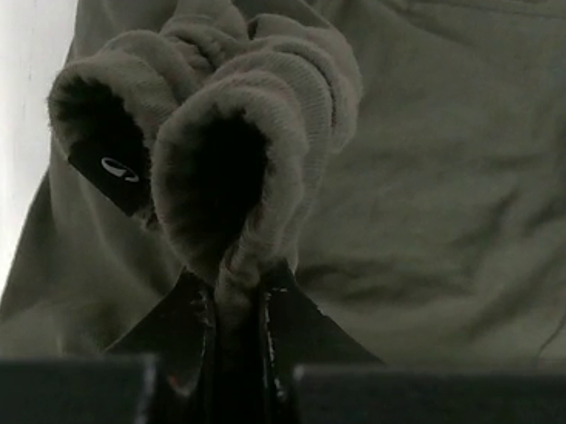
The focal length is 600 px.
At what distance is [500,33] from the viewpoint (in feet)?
0.906

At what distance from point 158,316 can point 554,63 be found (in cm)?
24.8

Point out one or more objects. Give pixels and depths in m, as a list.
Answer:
- bunched waistband (212, 137): 0.113 m
- cloth (492, 161): 0.295 m

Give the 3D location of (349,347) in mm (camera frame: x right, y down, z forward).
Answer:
(9, 19, 86)

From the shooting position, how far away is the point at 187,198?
0.118 metres

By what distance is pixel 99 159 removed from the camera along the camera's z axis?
0.500 ft

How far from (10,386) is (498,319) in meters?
0.310

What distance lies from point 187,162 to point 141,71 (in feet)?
0.108

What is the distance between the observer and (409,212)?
301 millimetres

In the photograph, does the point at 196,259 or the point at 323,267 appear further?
the point at 323,267

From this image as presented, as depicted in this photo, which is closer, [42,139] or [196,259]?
[196,259]

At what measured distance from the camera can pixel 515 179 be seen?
299mm

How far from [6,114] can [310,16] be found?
17.0 centimetres

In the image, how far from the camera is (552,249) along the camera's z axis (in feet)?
1.013

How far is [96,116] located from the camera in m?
0.144

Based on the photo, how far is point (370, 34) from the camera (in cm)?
27.7

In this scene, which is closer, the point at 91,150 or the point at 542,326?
the point at 91,150

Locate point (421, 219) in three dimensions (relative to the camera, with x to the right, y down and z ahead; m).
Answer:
(0.067, 0.003, 0.302)
